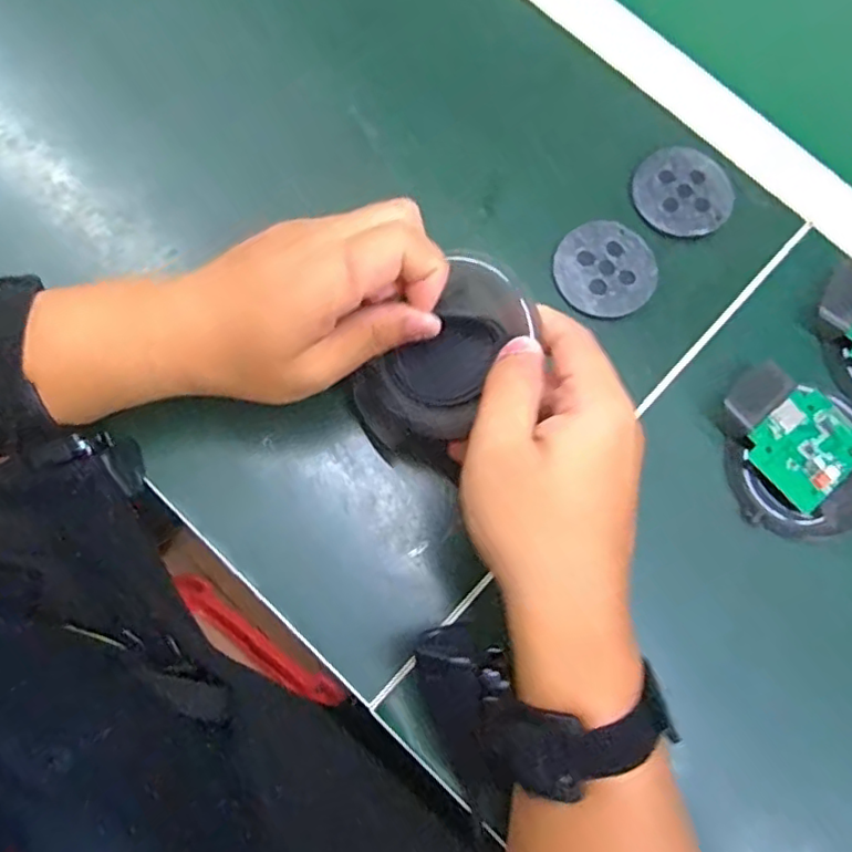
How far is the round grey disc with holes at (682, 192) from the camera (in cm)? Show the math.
Edge pixels: (630, 193), (735, 193)
Real span ≈ 6.7 cm
Span in the image = 735 - 630 = 105 px
Focal length ≈ 670 px
Depth = focal length · real span / span in the image = 670 · 6.7 / 105 = 42.8 cm
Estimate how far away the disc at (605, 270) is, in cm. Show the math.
Edge pixels: (552, 270), (658, 270)
Real span ≈ 6.6 cm
Span in the image = 658 - 552 = 106 px
Depth = focal length · real span / span in the image = 670 · 6.6 / 106 = 41.7 cm
